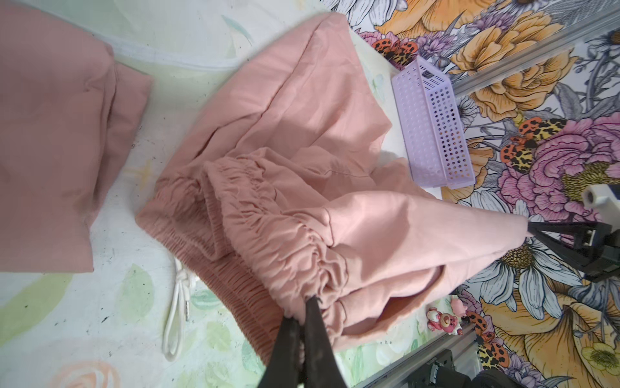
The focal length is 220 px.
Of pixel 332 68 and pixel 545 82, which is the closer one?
pixel 332 68

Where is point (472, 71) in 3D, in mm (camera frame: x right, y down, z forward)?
(568, -361, 725)

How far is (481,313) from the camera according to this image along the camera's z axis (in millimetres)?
672

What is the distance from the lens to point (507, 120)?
68.0 centimetres

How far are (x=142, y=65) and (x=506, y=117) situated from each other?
93.4 cm

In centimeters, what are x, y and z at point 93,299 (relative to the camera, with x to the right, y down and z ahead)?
(-18.1, 9.1, 18.9)

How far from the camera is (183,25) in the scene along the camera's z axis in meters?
0.285

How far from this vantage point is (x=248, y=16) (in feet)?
1.164

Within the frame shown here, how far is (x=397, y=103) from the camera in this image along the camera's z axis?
0.623 m

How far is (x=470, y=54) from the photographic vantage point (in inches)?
25.85

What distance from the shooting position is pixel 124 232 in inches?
8.23

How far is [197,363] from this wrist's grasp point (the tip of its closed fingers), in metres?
0.208

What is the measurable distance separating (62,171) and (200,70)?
0.605ft

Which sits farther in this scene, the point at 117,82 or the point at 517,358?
the point at 517,358

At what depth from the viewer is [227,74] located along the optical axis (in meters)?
0.310

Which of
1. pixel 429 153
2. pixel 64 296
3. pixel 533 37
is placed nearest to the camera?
pixel 64 296

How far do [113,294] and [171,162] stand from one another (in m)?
0.124

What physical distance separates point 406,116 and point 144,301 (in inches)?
25.84

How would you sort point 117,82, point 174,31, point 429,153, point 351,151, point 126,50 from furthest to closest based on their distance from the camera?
point 429,153 → point 351,151 → point 174,31 → point 126,50 → point 117,82

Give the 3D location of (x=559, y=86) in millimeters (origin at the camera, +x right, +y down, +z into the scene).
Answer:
(710, -258, 599)

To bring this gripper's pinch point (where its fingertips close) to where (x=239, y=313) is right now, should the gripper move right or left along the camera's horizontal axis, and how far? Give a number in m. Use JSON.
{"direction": "left", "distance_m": 0.033}

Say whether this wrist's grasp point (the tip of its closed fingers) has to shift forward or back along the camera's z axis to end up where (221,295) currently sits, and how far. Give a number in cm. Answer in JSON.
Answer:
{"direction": "forward", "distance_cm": 3.5}

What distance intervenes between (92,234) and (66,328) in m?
0.071

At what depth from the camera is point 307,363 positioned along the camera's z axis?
0.204 feet

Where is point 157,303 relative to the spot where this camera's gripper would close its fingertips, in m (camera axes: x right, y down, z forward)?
(-0.142, 0.056, 0.121)

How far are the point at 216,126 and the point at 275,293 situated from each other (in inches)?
8.83

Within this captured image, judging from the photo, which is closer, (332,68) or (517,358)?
(332,68)
